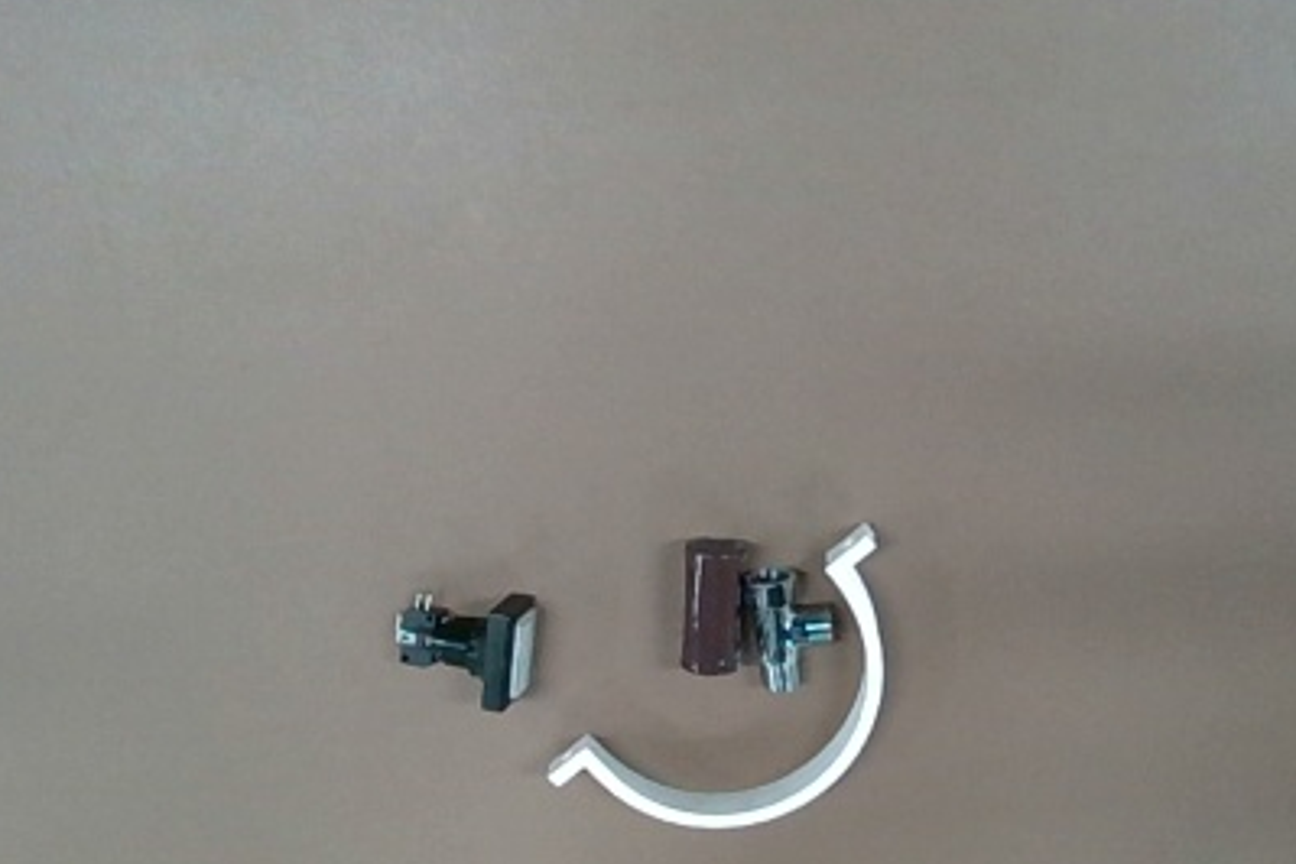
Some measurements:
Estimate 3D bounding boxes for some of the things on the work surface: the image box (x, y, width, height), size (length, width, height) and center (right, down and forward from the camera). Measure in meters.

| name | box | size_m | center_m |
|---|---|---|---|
| dark brown cylinder | [679, 536, 75, 140] | [0.061, 0.030, 0.027] | [0.031, 0.081, 0.596] |
| white curved plastic part | [549, 523, 334, 305] | [0.194, 0.094, 0.025] | [0.055, 0.138, 0.606] |

